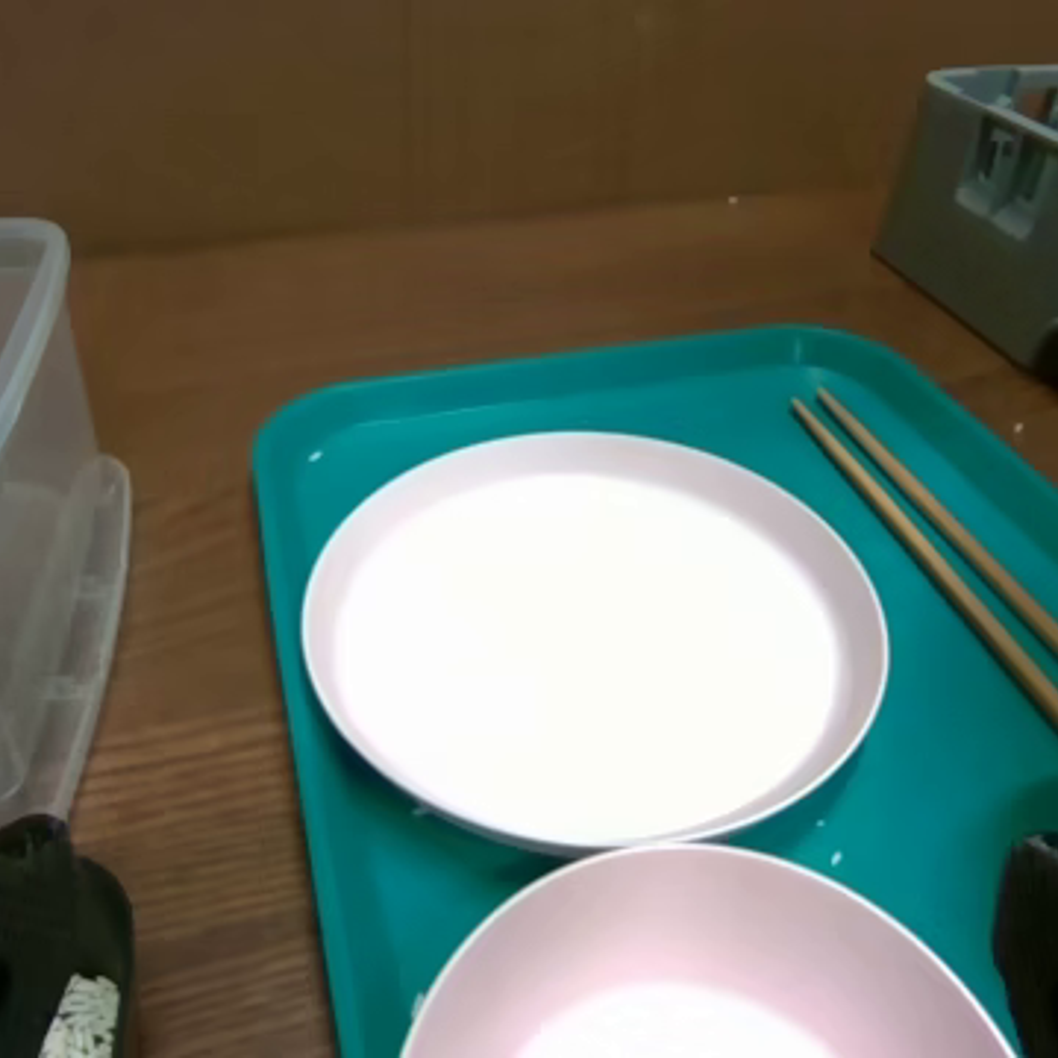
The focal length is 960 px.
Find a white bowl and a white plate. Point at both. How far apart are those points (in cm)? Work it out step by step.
White bowl: at (680, 950), depth ≈ 21.4 cm
White plate: at (595, 630), depth ≈ 32.2 cm
Gap in the image plane ≈ 6.3 cm
Depth gap = 32.2 - 21.4 = 10.8 cm
Straight-line distance = sqrt(gap in the image plane^2 + depth gap^2) = sqrt(6.3^2 + 10.8^2) = 12.5 cm
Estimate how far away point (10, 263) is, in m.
0.316
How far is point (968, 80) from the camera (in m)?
0.547
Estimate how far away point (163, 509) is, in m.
0.374
